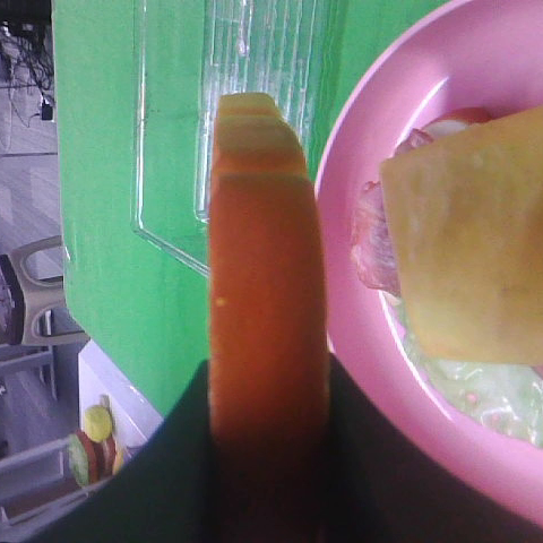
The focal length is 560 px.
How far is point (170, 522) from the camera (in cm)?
6.4
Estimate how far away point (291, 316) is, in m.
0.08
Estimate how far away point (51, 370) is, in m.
2.81
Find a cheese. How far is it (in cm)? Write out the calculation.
Location: (487, 209)
Opposite edges: (474, 126), (514, 362)
Apparent size = sqrt((514 - 474)^2 + (362 - 126)^2) = 239 px
Physical size: about 8.0 cm
Depth = focal length * physical size / apparent size = 560 * 8.0 / 239 = 18.7 cm
